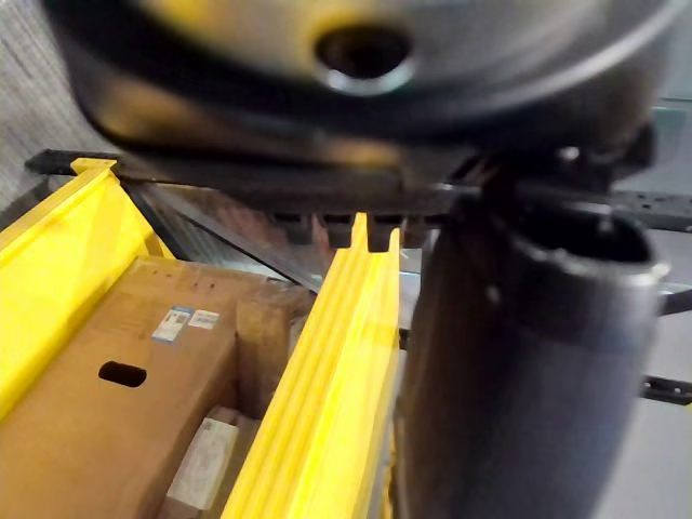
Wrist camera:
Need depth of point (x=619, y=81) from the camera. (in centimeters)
4.0 cm
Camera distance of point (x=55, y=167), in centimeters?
57.0 cm
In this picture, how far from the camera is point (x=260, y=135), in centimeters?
4.8 cm
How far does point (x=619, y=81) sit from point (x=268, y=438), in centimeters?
26.4 cm
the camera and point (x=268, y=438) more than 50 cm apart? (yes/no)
No
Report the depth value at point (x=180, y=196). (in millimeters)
618 mm
